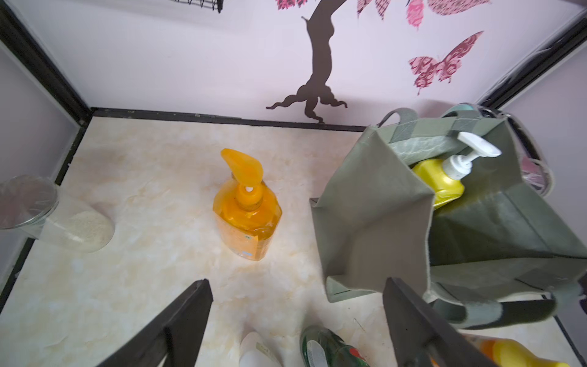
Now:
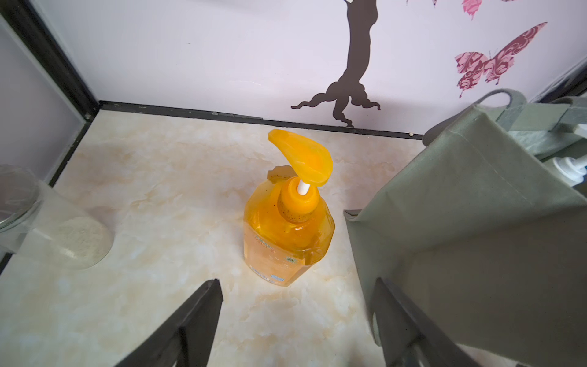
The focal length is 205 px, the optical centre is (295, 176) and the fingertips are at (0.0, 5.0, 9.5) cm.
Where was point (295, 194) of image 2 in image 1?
[243, 192]
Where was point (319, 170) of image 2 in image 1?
[253, 177]
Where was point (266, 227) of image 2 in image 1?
[228, 215]
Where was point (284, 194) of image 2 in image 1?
[236, 191]
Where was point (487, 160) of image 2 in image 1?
[382, 163]
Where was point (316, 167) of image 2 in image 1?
[251, 175]
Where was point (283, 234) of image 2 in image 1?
[241, 219]
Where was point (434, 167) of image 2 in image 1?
[357, 166]
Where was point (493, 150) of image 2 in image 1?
[384, 156]
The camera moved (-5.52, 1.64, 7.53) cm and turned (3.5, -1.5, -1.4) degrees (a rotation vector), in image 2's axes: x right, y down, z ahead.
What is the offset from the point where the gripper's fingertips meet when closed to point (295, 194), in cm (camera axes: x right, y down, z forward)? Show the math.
Same point in image 1: (243, 192)
Lens distortion: small
Without the rotation = (243, 192) rotated by (-3.5, 1.5, 1.4) degrees = (248, 203)
Disparity in x = 248 - 295 = -47 px
Pixels from centre = 248 - 295 = -47 px
Depth = (focal length * move right - pixels from centre * move ahead) / disparity = (205 * (-5.52) - (-47) * 7.53) / (-47) = (-1131.6 - (-353.91)) / (-47) = -777.69 / (-47) = 16.5 cm
Right of the camera = (x - centre x) * depth / focal length = (295 - 295) * 16.5 / 205 = 0.0 cm
Down from the camera = (y - centre y) * depth / focal length = (194 - 176) * 16.5 / 205 = 1.4 cm
Offset = (right, down, depth) - fingertips = (0.0, 1.4, 16.5) - (0.0, 5.0, 9.5) = (0.0, -3.6, 7.0) cm
Between the fingers? no
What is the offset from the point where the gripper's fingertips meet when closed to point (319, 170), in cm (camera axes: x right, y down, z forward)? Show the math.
Same point in image 1: (253, 177)
Lens distortion: small
Without the rotation = (253, 177) rotated by (-3.5, 1.5, 1.4) degrees = (258, 189)
Disparity in x = 258 - 319 = -61 px
Pixels from centre = 258 - 295 = -37 px
Depth = (focal length * move right - pixels from centre * move ahead) / disparity = (205 * (-5.52) - (-37) * 7.53) / (-61) = (-1131.6 - (-278.61)) / (-61) = -852.99 / (-61) = 14.0 cm
Right of the camera = (x - centre x) * depth / focal length = (319 - 295) * 14.0 / 205 = 1.6 cm
Down from the camera = (y - centre y) * depth / focal length = (170 - 176) * 14.0 / 205 = -0.4 cm
Offset = (right, down, depth) - fingertips = (1.6, -0.4, 14.0) - (0.0, 5.0, 9.5) = (1.6, -5.4, 4.5) cm
Between the fingers? no
